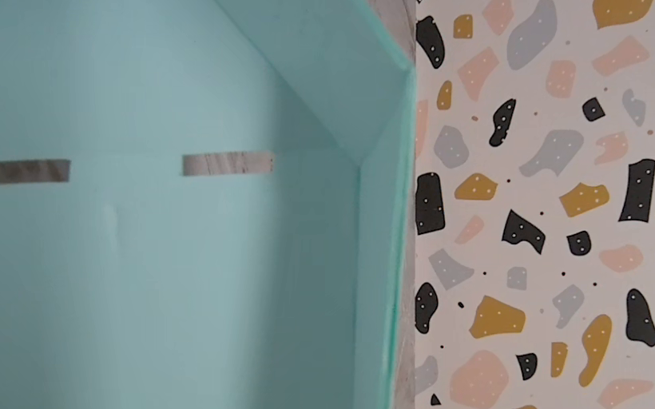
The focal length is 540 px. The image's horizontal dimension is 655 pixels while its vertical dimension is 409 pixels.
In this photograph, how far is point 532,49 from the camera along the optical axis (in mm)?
509

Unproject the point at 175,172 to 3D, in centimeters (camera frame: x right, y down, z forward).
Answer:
(-3.5, -0.6, 13.2)

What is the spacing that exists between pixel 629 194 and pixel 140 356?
1.541 ft

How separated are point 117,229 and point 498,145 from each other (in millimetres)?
447

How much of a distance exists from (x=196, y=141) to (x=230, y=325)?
0.136 feet

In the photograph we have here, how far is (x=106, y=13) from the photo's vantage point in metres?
0.138

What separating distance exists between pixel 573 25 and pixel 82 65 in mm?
470

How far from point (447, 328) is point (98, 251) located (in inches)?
17.86

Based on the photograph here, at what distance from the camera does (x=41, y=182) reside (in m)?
0.132

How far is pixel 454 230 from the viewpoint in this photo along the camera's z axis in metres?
0.533

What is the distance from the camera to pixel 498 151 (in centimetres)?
51.9

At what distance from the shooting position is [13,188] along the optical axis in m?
0.132

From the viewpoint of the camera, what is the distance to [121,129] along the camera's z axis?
13.4 centimetres

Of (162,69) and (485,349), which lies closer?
(162,69)

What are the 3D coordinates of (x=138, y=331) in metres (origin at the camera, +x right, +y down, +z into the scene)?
(-0.044, 0.029, 0.128)

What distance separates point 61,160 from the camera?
133mm

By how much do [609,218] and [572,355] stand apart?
0.410ft

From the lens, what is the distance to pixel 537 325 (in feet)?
1.636

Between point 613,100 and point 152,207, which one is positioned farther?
point 613,100

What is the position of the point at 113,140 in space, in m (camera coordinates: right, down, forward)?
(-0.050, -0.013, 0.133)

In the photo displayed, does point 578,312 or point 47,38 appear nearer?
point 47,38
